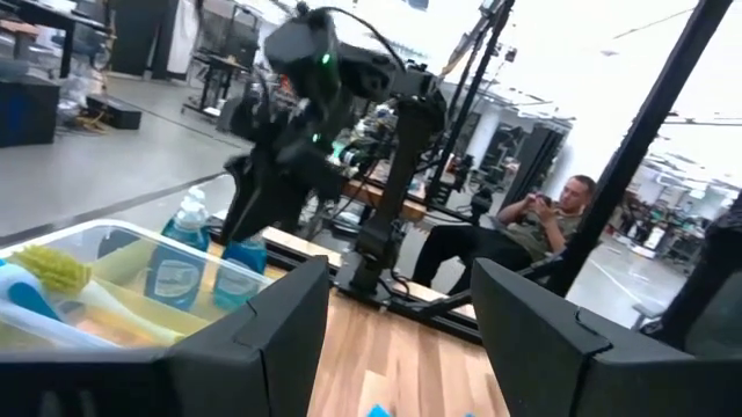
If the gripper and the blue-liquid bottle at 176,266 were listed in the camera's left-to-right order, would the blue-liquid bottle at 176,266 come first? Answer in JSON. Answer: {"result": "yes"}
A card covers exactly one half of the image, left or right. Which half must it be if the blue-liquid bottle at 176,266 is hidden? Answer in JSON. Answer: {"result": "left"}
